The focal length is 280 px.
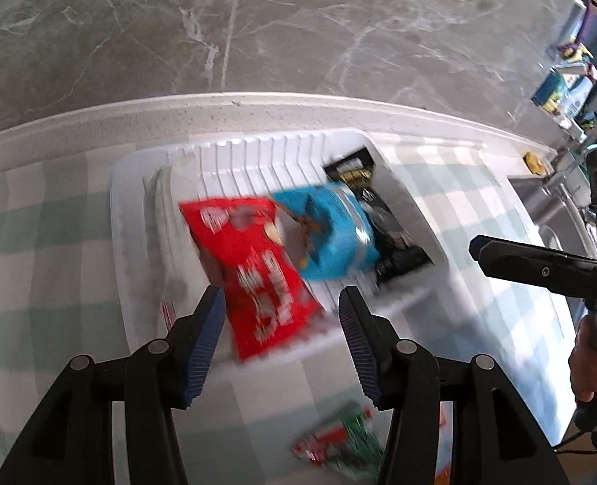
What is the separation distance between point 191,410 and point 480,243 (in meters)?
0.23

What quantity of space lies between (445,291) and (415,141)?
221 millimetres

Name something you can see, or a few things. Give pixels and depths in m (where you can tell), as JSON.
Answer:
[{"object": "white bin", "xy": [433, 245], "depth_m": 0.258}, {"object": "tabletop", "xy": [20, 258]}]

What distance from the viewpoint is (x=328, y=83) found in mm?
262

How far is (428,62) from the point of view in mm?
262

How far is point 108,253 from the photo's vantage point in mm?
190

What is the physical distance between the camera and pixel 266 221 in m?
0.18

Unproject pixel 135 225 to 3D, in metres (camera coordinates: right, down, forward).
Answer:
(-0.130, -0.012, 0.195)

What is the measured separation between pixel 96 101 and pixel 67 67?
4.7cm

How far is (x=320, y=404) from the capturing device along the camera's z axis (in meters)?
0.19

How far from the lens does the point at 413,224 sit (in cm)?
27.3

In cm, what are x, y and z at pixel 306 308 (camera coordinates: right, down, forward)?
(0.5, 4.3, 17.8)

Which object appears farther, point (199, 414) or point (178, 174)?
point (178, 174)

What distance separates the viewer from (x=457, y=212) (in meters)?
0.34

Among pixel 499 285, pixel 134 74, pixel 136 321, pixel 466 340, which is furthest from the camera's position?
pixel 499 285

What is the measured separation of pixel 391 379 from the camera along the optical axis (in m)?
0.07

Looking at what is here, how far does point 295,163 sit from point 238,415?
24.6 cm

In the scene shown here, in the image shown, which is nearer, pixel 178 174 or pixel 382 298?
pixel 178 174
